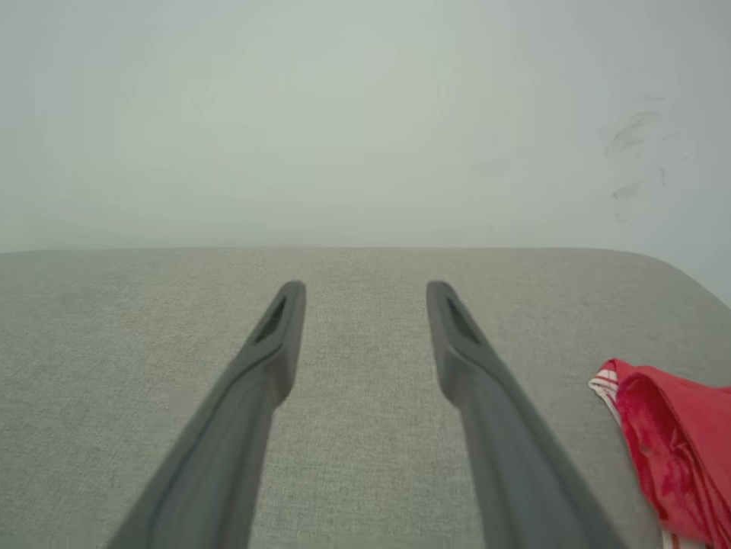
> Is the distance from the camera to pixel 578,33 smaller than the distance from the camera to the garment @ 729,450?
No
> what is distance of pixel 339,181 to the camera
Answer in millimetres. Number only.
635
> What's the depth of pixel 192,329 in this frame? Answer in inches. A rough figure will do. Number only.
14
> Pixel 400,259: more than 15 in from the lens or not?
Yes
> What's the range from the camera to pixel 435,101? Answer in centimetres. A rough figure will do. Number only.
56
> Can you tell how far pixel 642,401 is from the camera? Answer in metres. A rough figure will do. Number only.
0.24
